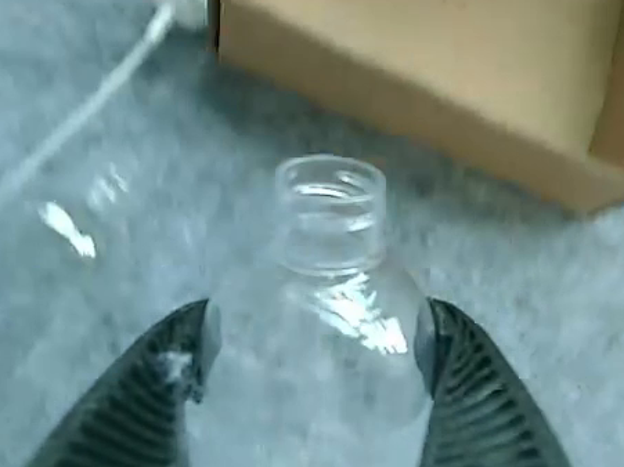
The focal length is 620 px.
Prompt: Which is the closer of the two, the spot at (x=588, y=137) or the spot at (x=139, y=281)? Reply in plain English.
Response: Going with the spot at (x=139, y=281).

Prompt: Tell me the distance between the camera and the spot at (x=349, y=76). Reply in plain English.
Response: Maybe 19.5 centimetres.

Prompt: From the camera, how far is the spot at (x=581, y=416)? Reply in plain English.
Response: Somewhere near 21.2 centimetres.

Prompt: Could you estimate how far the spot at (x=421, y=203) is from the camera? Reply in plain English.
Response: Looks like 21.9 centimetres.

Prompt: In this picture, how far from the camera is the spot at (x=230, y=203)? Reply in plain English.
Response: Its depth is about 20.9 centimetres.

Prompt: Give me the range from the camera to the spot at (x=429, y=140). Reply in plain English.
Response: It's 21.6 centimetres away.

